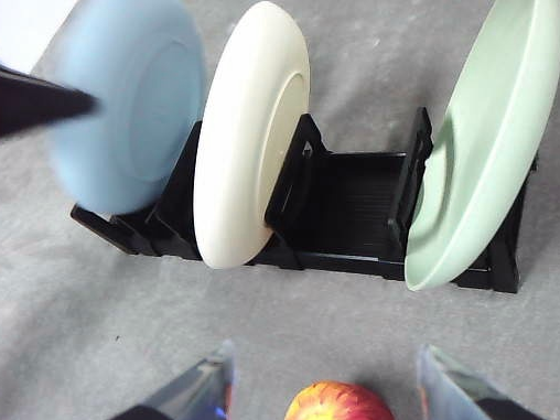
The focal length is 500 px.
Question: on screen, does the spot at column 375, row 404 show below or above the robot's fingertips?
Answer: In the picture, the spot at column 375, row 404 is below the robot's fingertips.

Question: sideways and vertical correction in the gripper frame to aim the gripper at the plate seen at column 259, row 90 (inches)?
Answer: Move the gripper 1.6 in left and 2.4 in up.

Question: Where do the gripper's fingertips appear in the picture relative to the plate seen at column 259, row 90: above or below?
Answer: The gripper's fingertips appear below the plate seen at column 259, row 90 in the picture.

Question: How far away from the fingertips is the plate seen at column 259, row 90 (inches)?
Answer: Around 8.4 in to the plate seen at column 259, row 90.

